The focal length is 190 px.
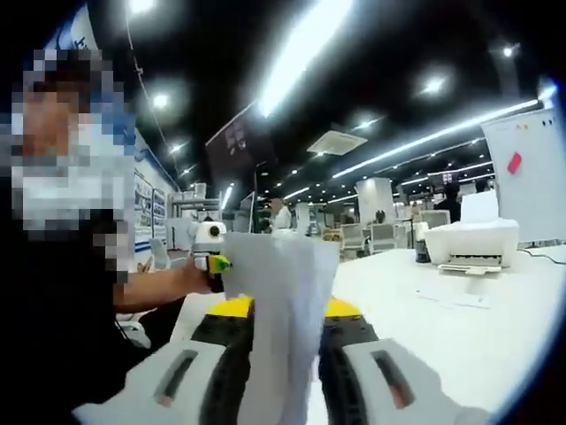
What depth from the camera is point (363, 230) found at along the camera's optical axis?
3562 millimetres

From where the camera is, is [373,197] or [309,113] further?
[373,197]

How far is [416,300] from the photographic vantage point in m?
0.334

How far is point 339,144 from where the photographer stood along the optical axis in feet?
11.076

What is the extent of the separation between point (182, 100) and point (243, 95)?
94.4 centimetres

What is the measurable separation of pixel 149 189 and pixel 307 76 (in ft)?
10.850

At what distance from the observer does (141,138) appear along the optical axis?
2.342 metres

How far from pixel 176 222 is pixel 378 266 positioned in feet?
15.119

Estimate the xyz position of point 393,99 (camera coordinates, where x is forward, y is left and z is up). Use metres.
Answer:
(2.229, -1.804, 1.909)

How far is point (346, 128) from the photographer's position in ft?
9.836

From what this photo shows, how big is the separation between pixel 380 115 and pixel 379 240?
7.430ft

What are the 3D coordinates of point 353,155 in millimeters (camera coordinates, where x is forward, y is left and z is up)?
(4388, -1796, 1547)

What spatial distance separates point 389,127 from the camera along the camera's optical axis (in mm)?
3030

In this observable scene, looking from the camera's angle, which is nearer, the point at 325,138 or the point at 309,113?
the point at 309,113

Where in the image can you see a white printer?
(471, 243)

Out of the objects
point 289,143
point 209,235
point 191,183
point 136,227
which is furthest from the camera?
point 191,183

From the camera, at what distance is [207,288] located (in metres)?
0.352

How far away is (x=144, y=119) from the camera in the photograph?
7.156 ft
